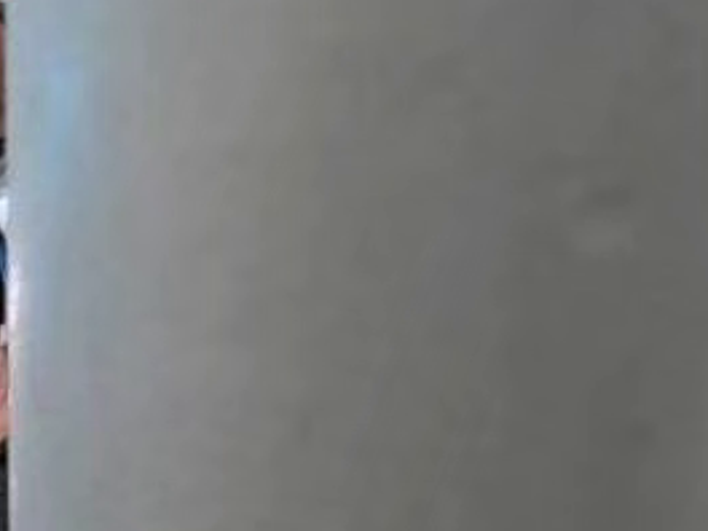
The point at (x=639, y=325) sits 5 cm from the camera.
The camera is separated from the point at (x=143, y=30) by 5 cm.
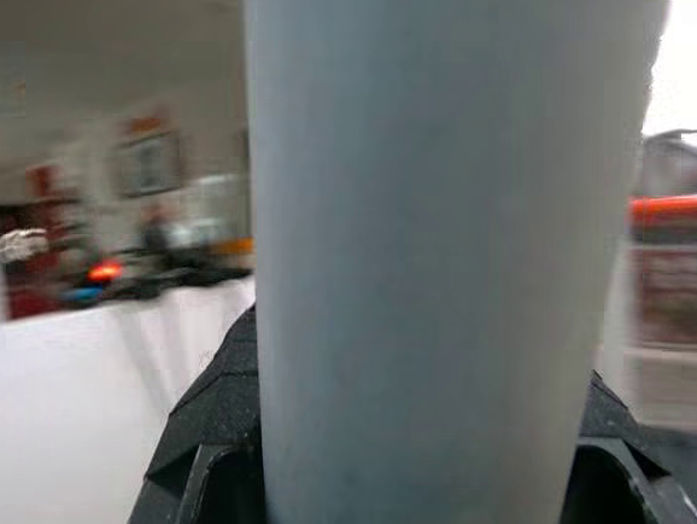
The pale shaft at (x=443, y=242) sits 5 cm from the camera.
The camera is separated from the point at (x=593, y=45) by 5 cm.
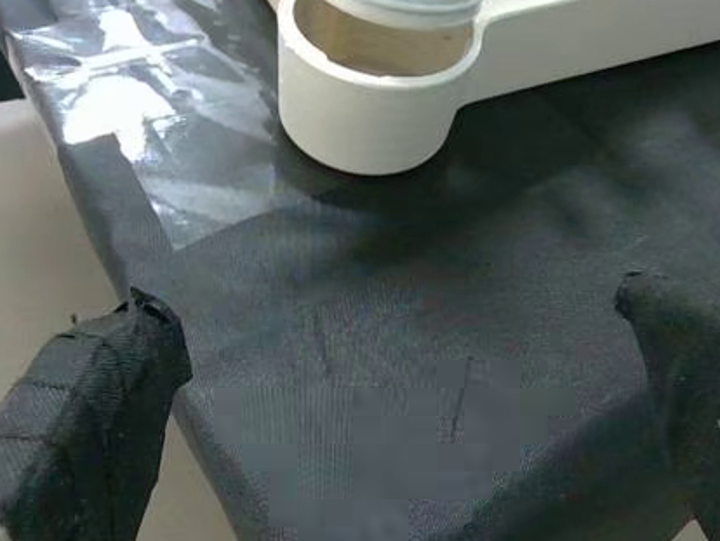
The point at (x=129, y=207) sits 21 cm from the camera.
The camera is separated from the round socket at (x=374, y=96) by 20 cm.
